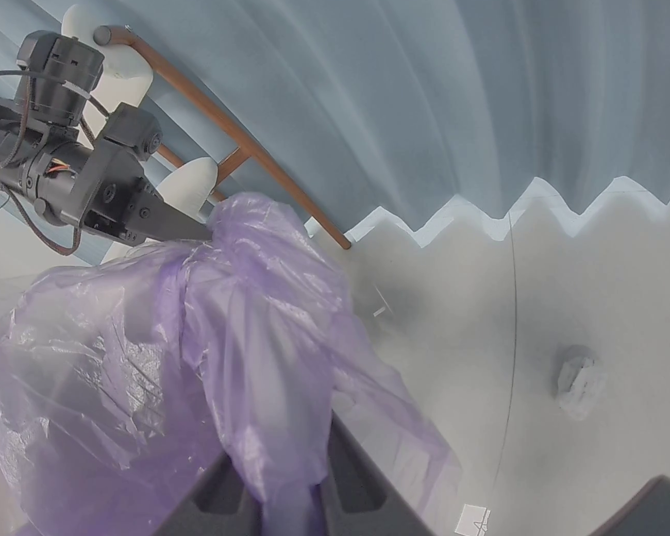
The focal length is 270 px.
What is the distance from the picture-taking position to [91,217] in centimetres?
12.0

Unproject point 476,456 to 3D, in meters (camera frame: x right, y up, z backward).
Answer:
(0.240, -0.298, -0.355)

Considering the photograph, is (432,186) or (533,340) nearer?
(533,340)

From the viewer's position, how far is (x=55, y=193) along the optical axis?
4.48 inches

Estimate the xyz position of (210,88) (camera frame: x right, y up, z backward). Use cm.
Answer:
(-20.7, 31.6, -37.9)

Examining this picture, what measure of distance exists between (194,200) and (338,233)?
1.237 feet

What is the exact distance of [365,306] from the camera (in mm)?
627

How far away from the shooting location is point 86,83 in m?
0.108

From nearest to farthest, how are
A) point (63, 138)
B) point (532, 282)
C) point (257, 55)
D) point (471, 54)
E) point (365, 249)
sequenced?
1. point (63, 138)
2. point (471, 54)
3. point (257, 55)
4. point (532, 282)
5. point (365, 249)

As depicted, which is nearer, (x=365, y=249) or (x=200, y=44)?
(x=200, y=44)

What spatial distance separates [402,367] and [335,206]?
1.290ft

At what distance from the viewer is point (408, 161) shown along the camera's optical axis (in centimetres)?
48.2

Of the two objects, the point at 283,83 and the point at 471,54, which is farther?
the point at 283,83

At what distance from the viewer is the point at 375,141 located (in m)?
0.437

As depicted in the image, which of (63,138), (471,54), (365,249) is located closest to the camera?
(63,138)

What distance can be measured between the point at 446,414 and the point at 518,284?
10.77 inches

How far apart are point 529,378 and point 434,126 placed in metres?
0.467

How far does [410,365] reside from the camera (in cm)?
50.1

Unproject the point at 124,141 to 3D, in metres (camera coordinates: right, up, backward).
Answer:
(-0.136, 0.086, -0.133)

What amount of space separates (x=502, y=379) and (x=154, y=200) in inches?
20.93

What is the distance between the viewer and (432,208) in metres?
0.579

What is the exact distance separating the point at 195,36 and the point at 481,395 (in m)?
0.764

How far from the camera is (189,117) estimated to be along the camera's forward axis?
514 mm
